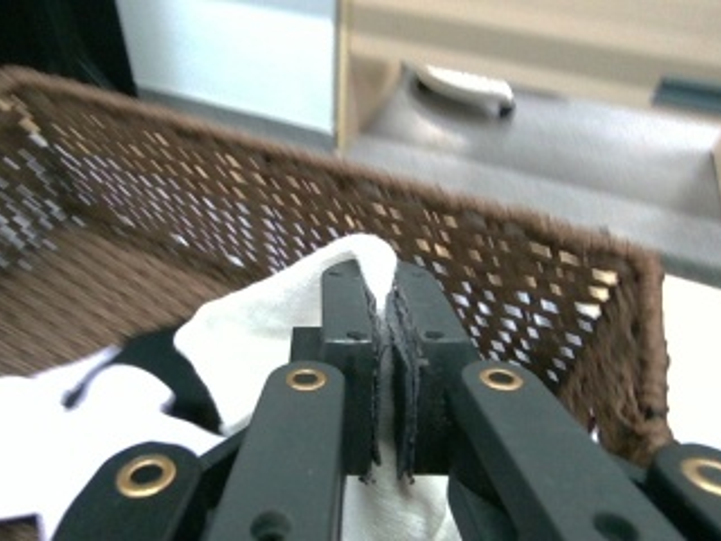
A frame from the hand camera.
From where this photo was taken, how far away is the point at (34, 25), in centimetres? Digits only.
120.7
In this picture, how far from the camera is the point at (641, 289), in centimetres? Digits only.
20.2
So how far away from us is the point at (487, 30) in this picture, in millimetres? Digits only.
1202
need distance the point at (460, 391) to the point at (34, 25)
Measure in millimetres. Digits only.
1566
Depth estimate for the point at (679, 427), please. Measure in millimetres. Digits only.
289
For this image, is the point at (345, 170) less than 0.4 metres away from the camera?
Yes.
